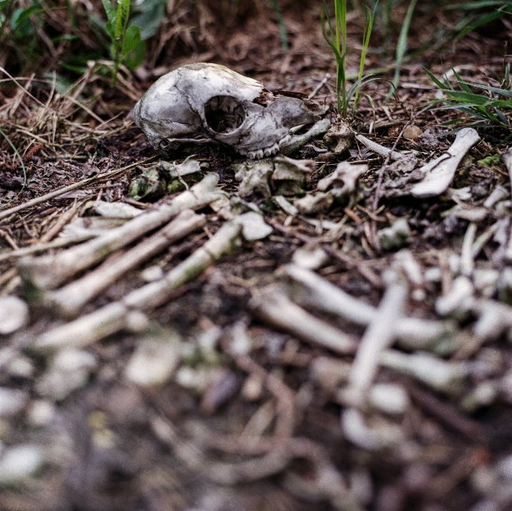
(1) Measure longest side of the animal skull. Give it in m. Round it.
Solution: ~0.12 meters
(2) How distant is the curved bone fragment at 138,297 from the green plant leaf at 130,40? Give it in m. Round it.
Solution: ~0.24 meters
(3) hey which is further back, the curved bone fragment at 138,297 or the animal skull
Solution: the animal skull
(4) Depth of the green plant leaf at 130,40 from the viewer? Give it in m. Round it.
Solution: ~0.49 meters
